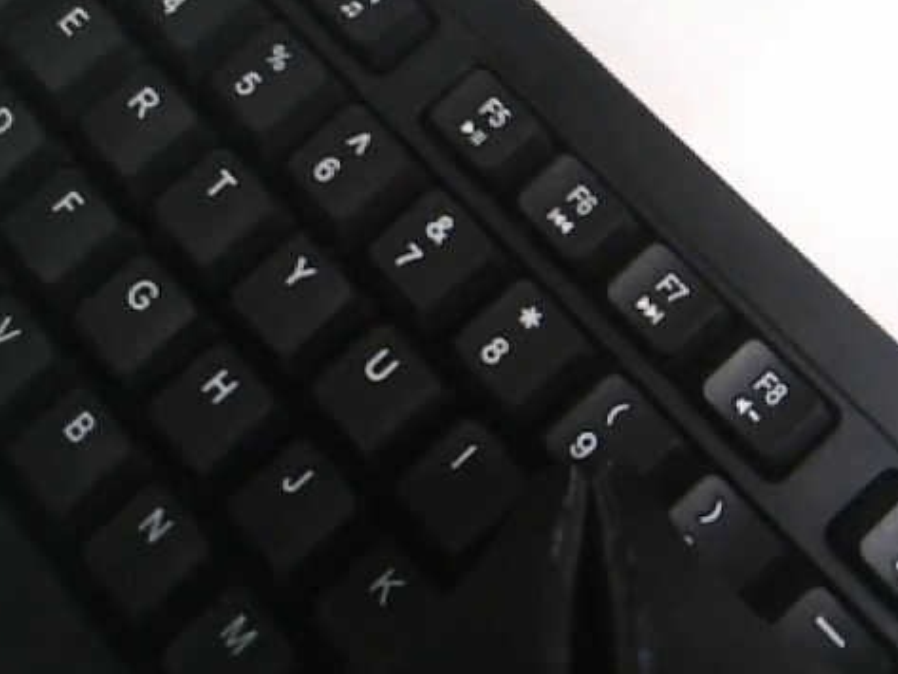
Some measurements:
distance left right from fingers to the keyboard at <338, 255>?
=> 3.6 centimeters left
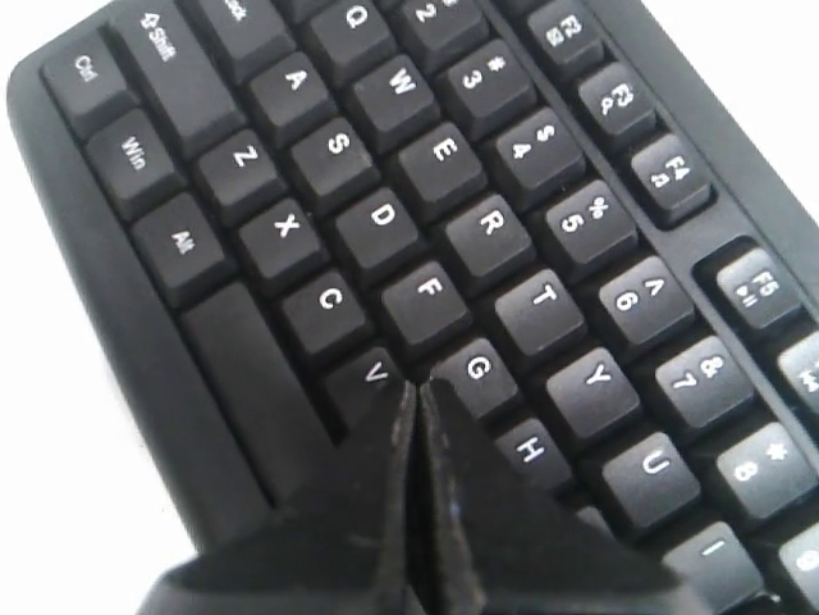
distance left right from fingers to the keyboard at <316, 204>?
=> 2.1 centimeters left
